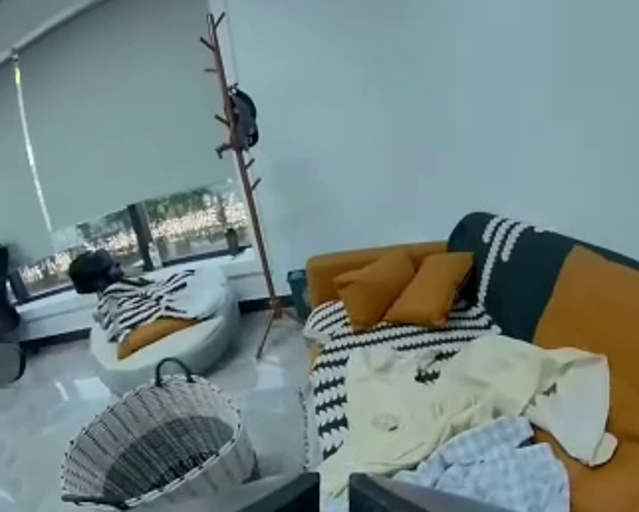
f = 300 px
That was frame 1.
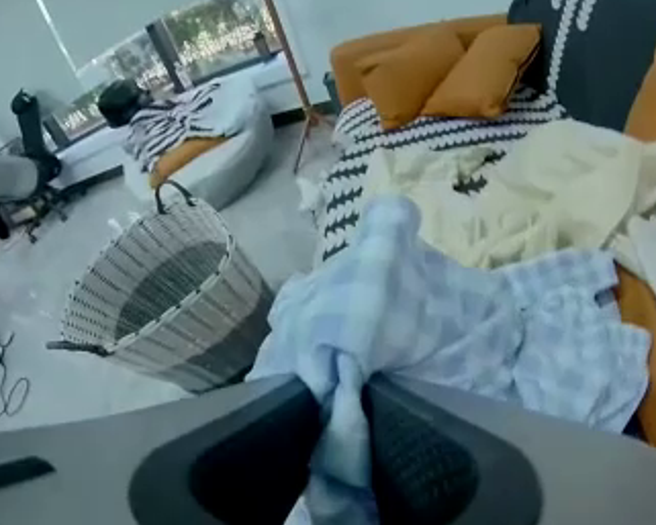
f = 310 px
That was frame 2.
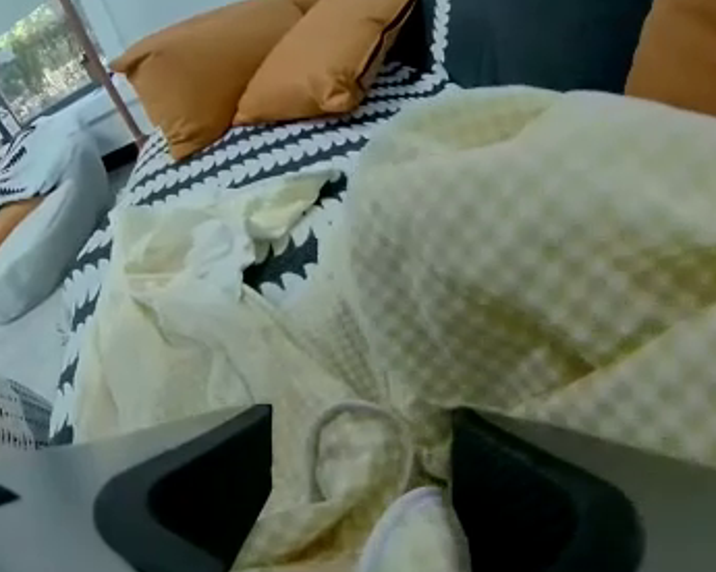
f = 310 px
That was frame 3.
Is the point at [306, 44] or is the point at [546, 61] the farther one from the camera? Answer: The point at [306, 44].
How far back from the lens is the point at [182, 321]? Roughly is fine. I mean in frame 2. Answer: Roughly 0.5 m.
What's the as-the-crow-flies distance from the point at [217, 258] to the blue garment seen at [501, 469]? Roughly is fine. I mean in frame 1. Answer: Roughly 2.1 m.
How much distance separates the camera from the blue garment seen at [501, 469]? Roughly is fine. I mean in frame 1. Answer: Roughly 0.3 m.
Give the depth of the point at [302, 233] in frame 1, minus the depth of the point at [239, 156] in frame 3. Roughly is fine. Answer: 1.6 m.
